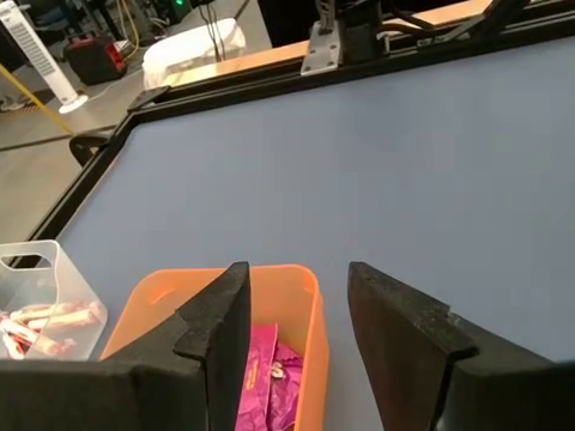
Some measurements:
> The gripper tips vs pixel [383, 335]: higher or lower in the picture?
In the picture, the gripper tips appear higher than pixel [383, 335].
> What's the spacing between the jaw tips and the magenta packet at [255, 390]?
About 0.160 meters from the magenta packet at [255, 390].
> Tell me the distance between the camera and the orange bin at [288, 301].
Somewhere near 0.248 meters.
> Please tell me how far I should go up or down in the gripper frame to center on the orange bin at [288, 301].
Nudge it 0.078 meters down.
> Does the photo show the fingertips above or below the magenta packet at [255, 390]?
In the photo, the fingertips are above the magenta packet at [255, 390].
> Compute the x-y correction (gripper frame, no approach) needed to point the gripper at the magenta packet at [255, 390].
You'd move 0.016 meters left and 0.128 meters down.
